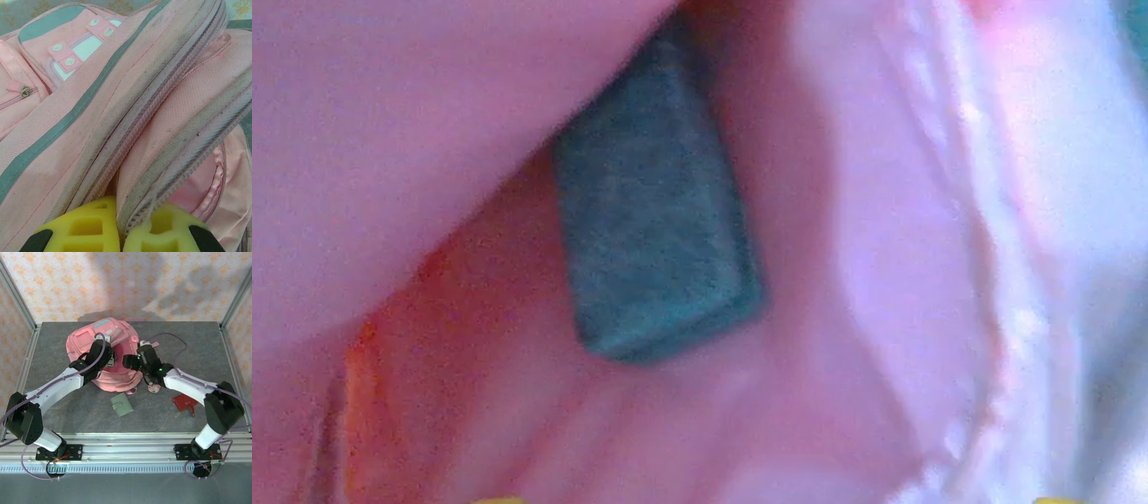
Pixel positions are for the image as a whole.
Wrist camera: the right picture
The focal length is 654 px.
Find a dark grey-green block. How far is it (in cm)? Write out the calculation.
Position in the image: (646, 224)
Edge pixels: (559, 216), (732, 171)
Apparent size = √((732 − 559)² + (216 − 171)²) = 179 px
Physical size ≈ 7.2 cm
Depth = focal length × physical size / apparent size = 654 × 7.2 / 179 = 26.3 cm
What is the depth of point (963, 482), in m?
0.170
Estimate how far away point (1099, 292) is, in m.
0.155
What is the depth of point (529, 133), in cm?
23.3
